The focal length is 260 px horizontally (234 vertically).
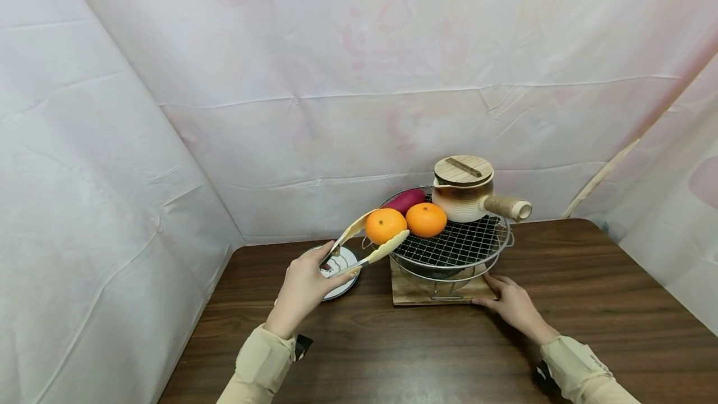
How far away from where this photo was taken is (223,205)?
645mm

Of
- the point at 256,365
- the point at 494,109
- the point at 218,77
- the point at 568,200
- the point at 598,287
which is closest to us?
the point at 256,365

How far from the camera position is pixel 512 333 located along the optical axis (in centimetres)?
49.3

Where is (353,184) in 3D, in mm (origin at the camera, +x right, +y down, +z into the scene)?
(-17, -43, 608)

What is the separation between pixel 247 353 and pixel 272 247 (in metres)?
0.504

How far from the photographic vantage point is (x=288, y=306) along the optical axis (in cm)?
35.4

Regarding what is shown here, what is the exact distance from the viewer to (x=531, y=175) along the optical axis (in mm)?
586

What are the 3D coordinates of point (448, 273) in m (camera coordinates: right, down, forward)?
(0.183, 0.168, 0.549)

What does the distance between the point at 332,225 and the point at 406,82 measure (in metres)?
0.428

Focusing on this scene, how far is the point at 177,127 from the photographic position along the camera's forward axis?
1.609 feet

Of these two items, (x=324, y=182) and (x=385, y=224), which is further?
(x=324, y=182)

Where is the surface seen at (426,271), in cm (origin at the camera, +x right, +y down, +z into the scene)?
(14.1, 16.8, 56.1)

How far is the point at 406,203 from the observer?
0.524m

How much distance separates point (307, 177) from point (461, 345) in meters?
0.483

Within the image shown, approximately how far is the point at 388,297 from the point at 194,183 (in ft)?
1.649

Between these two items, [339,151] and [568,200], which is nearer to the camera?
[339,151]

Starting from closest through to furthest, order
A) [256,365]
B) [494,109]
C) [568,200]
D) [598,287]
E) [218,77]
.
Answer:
[256,365] → [218,77] → [494,109] → [598,287] → [568,200]

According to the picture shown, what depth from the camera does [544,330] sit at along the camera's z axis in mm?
415

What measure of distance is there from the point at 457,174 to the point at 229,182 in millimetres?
484

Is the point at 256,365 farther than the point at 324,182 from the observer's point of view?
No

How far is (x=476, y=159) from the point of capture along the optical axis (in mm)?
484

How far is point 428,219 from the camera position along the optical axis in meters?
0.468

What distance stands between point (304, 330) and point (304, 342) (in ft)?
0.584
